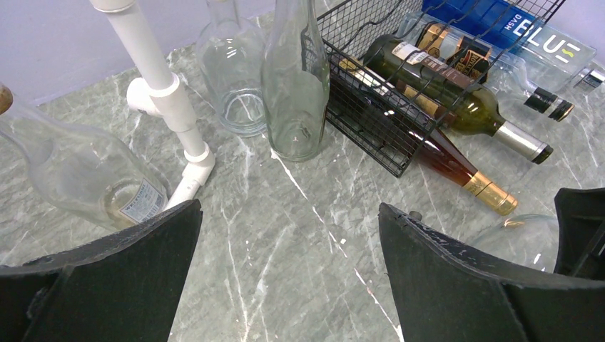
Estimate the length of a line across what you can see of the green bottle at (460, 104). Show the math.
True size ≈ 28.8 cm
Edge pixels: (370, 48), (546, 157)
Size in the image = √((546 - 370)² + (157 - 48)²) = 207 px
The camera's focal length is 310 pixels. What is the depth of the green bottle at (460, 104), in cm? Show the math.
Depth = focal length · true size / size in the image = 310 · 28.8 / 207 = 43.1 cm
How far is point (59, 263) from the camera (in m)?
0.071
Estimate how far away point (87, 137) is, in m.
0.303
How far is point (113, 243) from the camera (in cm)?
9.1
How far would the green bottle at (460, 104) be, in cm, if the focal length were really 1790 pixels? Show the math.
Depth = focal length · true size / size in the image = 1790 · 28.8 / 207 = 249.0 cm
